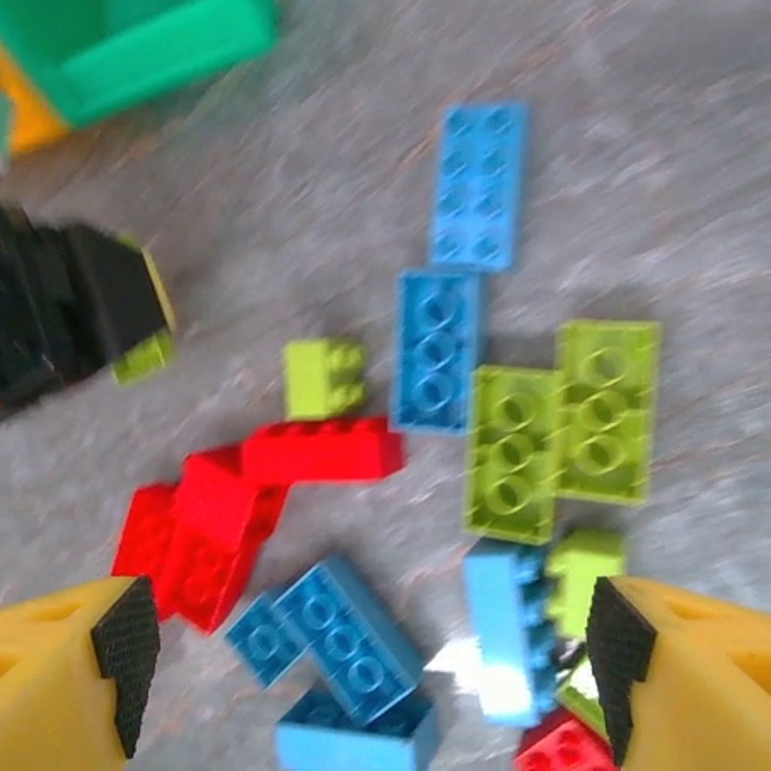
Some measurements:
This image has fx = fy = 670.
Looking at this image, which object is farther from the gripper's fingertips: the chunky red block near x=336, y=451 or the light blue studded plastic brick near x=318, y=737? Format: JSON
Answer:
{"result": "light blue studded plastic brick"}
I need the light blue studded plastic brick near x=318, y=737 at the blue lego near x=504, y=573. Do I move it left or right in the picture? Format: JSON
Answer:
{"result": "right"}
The chunky red block near x=336, y=451 doesn't move. Which direction in the frame, up or down, does the blue lego near x=504, y=573 have to travel to reach it? Format: JSON
Answer:
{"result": "up"}
Would a 5 cm advance of the gripper leave its fingertips short of the spot where they're even with the blue lego near x=504, y=573? Format: JSON
Answer:
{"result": true}
